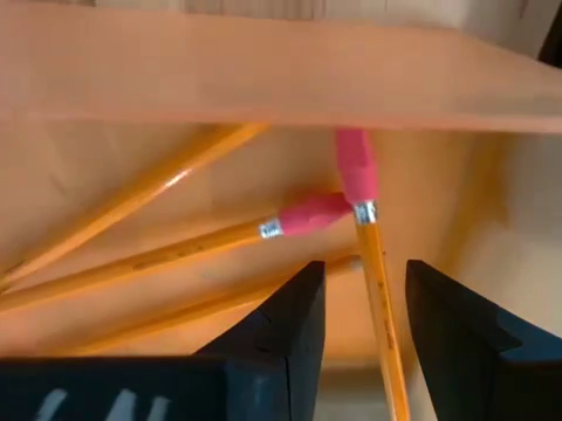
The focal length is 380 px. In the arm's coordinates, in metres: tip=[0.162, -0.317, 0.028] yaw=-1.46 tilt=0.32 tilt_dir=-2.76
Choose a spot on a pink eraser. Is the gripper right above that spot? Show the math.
Pink eraser: pixel (313, 214)
Going straight down, the gripper lands at: (364, 236)
Offset right in the image ≈ -0.016 m
Offset up in the image ≈ 0.002 m
Image right, in the arm's axes = (cos(yaw), sin(yaw)) = (cos(-1.46), sin(-1.46)) = (0.111, -0.994)
Image up, in the arm's axes = (-sin(yaw), cos(yaw)) = (0.994, 0.111)
Move = offset right × image right + offset up × image up = -0.016 × (0.111, -0.994) + 0.002 × (0.994, 0.111) = (0.000, 0.016) m
Goal = tip + move = (0.162, -0.317) + (0.000, 0.016) = (0.162, -0.301) m
Distance to move = √(0.000² + 0.016²) = 0.016 m
Lined up (within 0.02 m)? 0.016 < 0.02, so yes
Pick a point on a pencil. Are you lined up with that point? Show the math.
Pencil: pixel (357, 171)
Going straight down, the gripper lands at: (364, 236)
Offset right in the image ≈ -0.002 m
Offset up in the image ≈ 0.020 m
Image right, in the arm's axes = (cos(yaw), sin(yaw)) = (cos(-1.46), sin(-1.46)) = (0.111, -0.994)
Image up, in the arm's axes = (-sin(yaw), cos(yaw)) = (0.994, 0.111)
Move = offset right × image right + offset up × image up = -0.002 × (0.111, -0.994) + 0.020 × (0.994, 0.111) = (0.020, 0.004) m
Goal = tip + move = (0.162, -0.317) + (0.020, 0.004) = (0.182, -0.313) m
Distance to move = √(0.020² + 0.004²) = 0.02040 m
Lined up (within 0.02 m)? 0.02040 ≥ 0.02, so no
